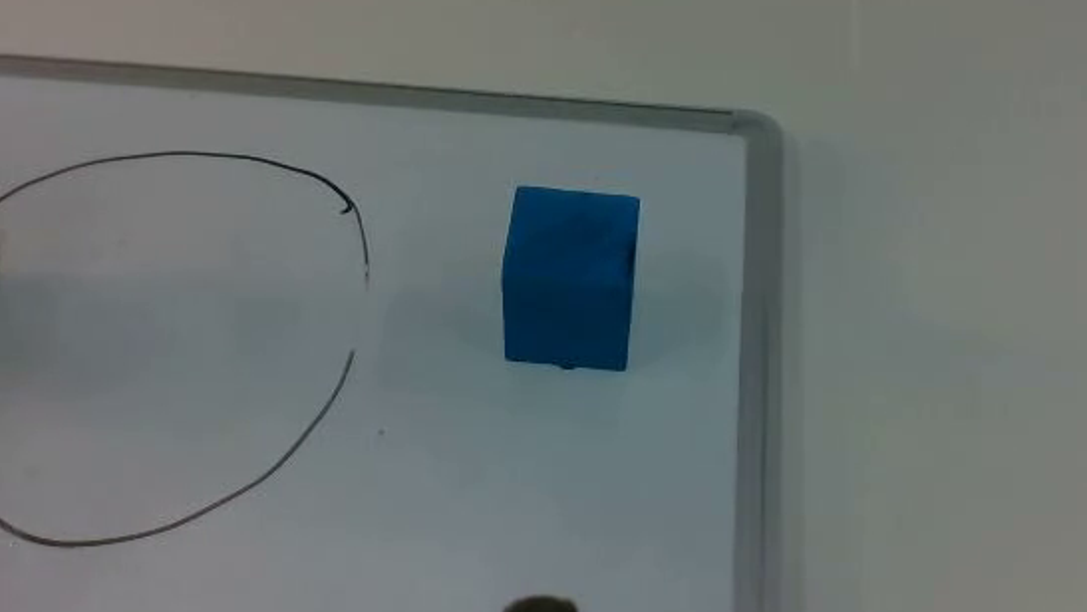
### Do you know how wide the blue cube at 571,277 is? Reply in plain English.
Probably around 1.9 inches.

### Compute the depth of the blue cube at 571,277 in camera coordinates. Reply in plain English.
Somewhere near 17.4 inches.

